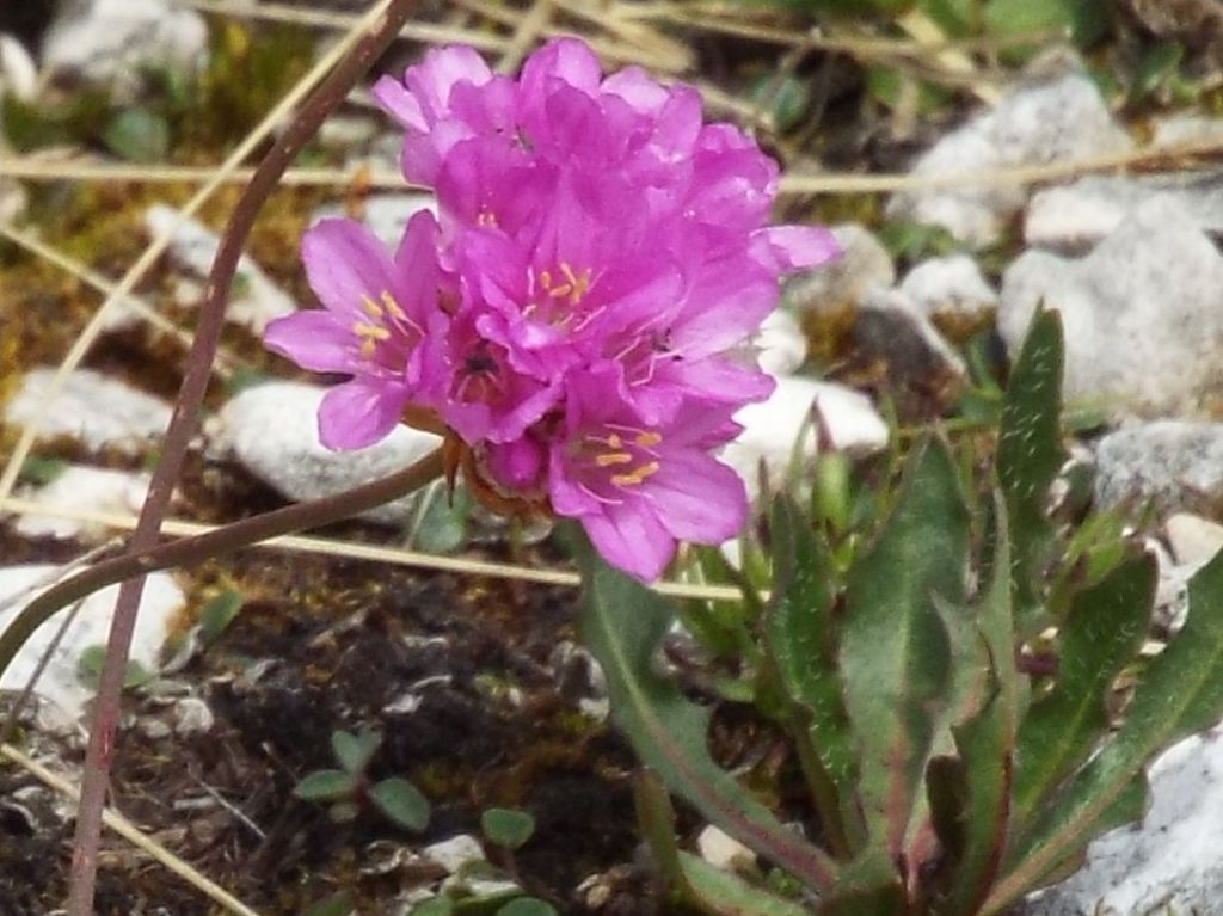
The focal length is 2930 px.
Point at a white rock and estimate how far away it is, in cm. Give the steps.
Position in the image: (1008, 147)
Edges: (898, 217), (1101, 98)
Span in pixels = √((1101 − 898)² + (217 − 98)²) = 235 px
Real span ≈ 1.8 cm
Distance from the camera = focal length × real span ÷ span in pixels = 2930 × 1.8 ÷ 235 = 22.4 cm
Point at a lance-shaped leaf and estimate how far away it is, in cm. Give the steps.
Position in the image: (903, 639)
Edges: (877, 844), (932, 441)
Span in pixels = √((932 − 877)² + (844 − 441)²) = 407 px
Real span ≈ 2.2 cm
Distance from the camera = focal length × real span ÷ span in pixels = 2930 × 2.2 ÷ 407 = 15.8 cm
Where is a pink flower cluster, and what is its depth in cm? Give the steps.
Position in the image: (560, 294)
Edges: (404, 79), (736, 528)
Span in pixels = √((736 − 404)² + (528 − 79)²) = 558 px
Real span ≈ 2.6 cm
Distance from the camera = focal length × real span ÷ span in pixels = 2930 × 2.6 ÷ 558 = 13.7 cm
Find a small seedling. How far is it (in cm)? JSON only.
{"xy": [360, 785], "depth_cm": 16.3}
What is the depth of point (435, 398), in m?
0.130
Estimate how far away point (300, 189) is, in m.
0.220
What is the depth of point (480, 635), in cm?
17.6
